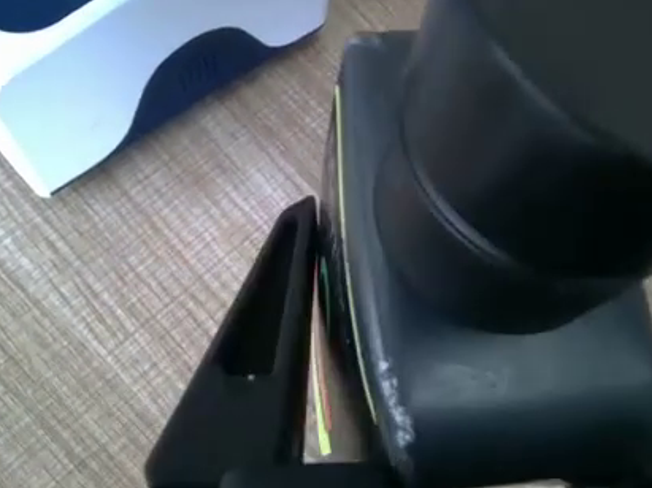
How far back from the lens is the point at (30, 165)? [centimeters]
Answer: That's 13.7 centimeters.
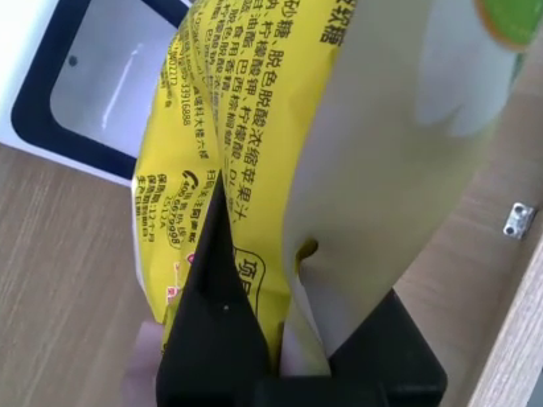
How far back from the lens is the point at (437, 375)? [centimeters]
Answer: That's 7.1 centimeters.
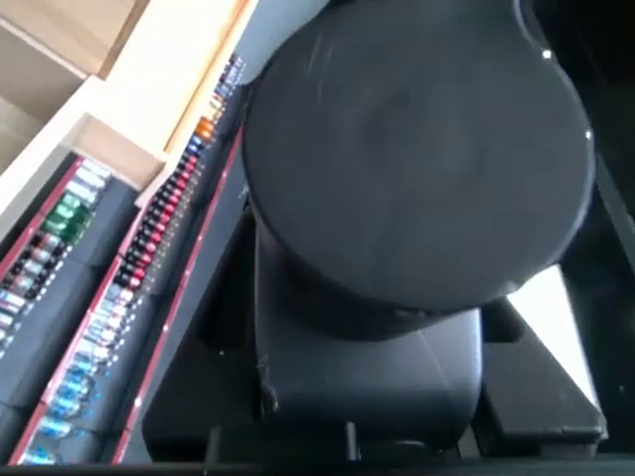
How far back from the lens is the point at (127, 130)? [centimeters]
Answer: That's 80.1 centimeters.
